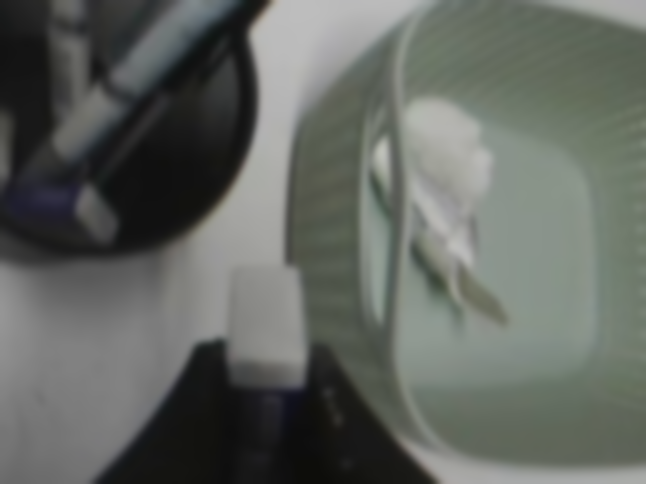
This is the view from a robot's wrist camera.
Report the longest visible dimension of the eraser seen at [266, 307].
0.8 inches.
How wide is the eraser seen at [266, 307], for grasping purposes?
0.5 inches.
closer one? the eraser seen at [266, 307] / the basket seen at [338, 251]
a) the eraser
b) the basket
a
